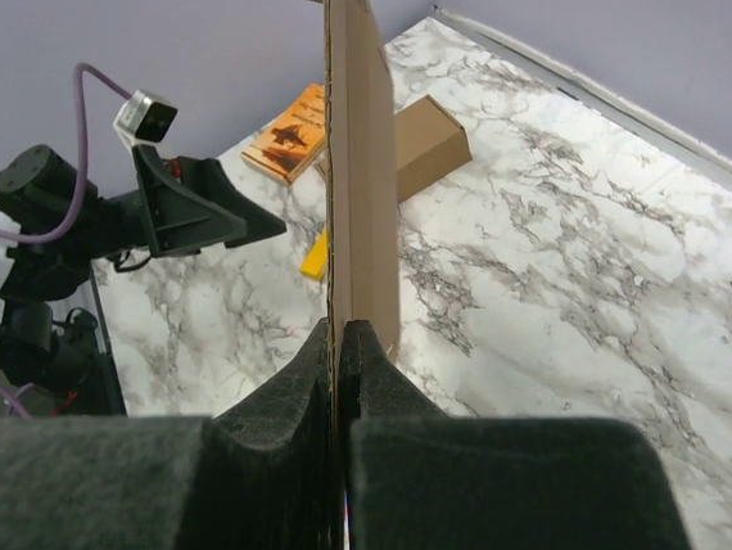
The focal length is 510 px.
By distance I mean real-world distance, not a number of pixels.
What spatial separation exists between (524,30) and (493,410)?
563 mm

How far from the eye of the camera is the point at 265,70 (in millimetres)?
833

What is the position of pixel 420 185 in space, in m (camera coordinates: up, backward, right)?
(0.116, -0.654, 0.071)

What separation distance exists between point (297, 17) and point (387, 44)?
161mm

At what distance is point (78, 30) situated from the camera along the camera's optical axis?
674mm

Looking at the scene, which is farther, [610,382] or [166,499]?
[610,382]

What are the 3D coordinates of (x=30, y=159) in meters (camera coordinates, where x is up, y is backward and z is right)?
(0.105, -0.454, -0.306)

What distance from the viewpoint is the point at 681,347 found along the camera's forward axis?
45.9 cm

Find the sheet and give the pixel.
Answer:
(364,149)

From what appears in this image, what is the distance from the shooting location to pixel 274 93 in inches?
34.16

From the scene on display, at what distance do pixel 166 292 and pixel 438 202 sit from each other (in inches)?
15.77

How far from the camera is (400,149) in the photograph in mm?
640

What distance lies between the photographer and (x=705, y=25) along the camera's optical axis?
0.486m

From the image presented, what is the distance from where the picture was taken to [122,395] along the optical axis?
650 mm

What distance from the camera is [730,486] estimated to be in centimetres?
39.6

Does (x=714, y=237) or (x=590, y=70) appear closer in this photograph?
(x=714, y=237)

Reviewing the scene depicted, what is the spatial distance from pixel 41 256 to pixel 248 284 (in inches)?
9.69

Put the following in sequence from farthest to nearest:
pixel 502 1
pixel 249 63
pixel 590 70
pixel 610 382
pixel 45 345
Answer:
pixel 249 63 → pixel 502 1 → pixel 590 70 → pixel 45 345 → pixel 610 382
